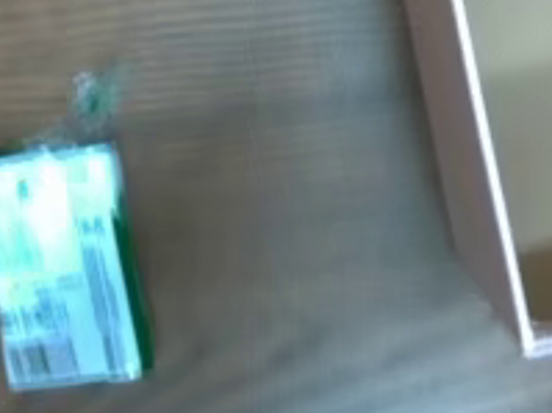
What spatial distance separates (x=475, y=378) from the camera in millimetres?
353

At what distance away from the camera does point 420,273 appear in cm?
34.7

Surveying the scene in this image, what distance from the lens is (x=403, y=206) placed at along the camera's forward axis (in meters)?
0.344

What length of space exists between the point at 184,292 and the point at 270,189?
5.3 cm

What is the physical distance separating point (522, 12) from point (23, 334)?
216 mm

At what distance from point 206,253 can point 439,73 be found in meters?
0.117

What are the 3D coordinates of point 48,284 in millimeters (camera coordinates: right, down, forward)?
(-83, 28, 325)

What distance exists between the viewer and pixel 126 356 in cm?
32.9

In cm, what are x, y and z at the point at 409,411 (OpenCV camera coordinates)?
(5.2, 8.2, 35.6)

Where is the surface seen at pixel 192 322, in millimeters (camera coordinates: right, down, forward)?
(-33, 46, 353)

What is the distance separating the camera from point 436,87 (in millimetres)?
300

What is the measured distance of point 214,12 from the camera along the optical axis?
0.334 meters

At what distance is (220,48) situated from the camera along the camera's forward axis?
336 millimetres

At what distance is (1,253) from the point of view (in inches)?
12.72

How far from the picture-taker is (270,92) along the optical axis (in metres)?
0.338

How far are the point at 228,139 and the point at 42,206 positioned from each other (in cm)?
7.3
